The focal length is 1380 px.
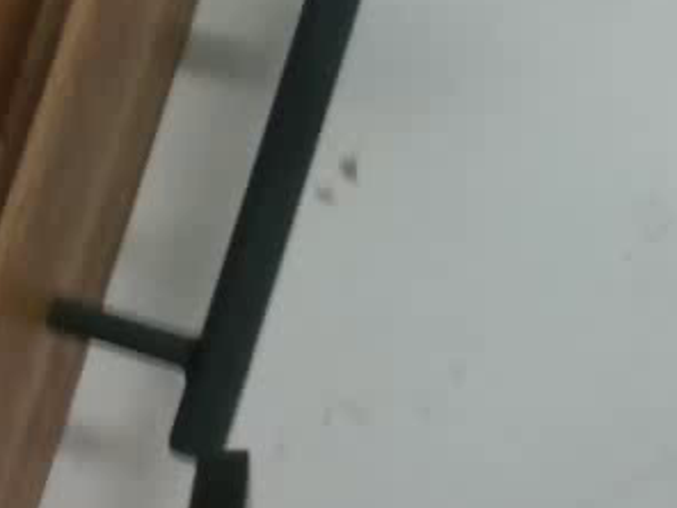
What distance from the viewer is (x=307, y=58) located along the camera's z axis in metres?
0.374

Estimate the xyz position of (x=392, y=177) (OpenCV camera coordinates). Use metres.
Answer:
(0.017, -0.025, 0.445)

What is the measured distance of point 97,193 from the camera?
0.385 m

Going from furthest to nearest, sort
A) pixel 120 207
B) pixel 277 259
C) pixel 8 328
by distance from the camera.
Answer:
pixel 120 207 → pixel 277 259 → pixel 8 328

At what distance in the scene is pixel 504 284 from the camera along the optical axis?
0.439 metres

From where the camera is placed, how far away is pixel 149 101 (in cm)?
42.2

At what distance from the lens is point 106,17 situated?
338 millimetres

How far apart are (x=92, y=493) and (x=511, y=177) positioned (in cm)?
16.5

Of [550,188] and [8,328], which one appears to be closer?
[8,328]

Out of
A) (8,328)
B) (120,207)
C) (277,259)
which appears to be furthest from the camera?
(120,207)

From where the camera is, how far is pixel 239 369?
15.23 inches

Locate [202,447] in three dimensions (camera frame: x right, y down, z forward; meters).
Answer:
(-0.038, 0.054, 0.388)

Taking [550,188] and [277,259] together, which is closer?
[277,259]

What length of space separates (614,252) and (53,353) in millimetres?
177

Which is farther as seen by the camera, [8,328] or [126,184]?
[126,184]

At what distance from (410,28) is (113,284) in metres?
0.128

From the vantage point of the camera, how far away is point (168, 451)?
0.431 metres

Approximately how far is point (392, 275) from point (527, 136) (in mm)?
63

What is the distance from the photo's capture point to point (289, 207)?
0.378 metres

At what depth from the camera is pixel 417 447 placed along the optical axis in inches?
17.00

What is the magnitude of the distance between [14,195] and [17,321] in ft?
0.131

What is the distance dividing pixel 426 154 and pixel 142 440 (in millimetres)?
128

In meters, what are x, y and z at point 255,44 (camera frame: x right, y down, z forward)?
(-0.027, -0.069, 0.452)
